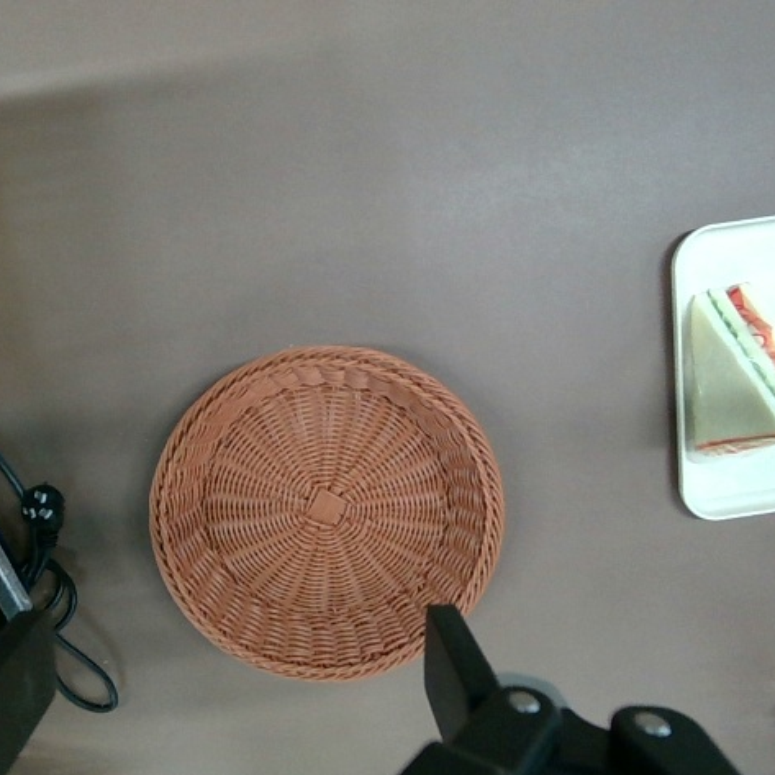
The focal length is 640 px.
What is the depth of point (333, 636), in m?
0.573
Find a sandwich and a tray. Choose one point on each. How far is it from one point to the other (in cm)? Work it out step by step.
Sandwich: at (752, 371), depth ≈ 49.6 cm
Tray: at (759, 494), depth ≈ 58.3 cm
Offset across the image ≈ 12.7 cm
Depth offset = 58.3 − 49.6 = 8.7 cm
Total distance = √(offset across the image² + depth offset²) = √(12.7² + 8.7²) = 15.4 cm
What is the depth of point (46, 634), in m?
0.142
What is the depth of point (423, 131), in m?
0.522
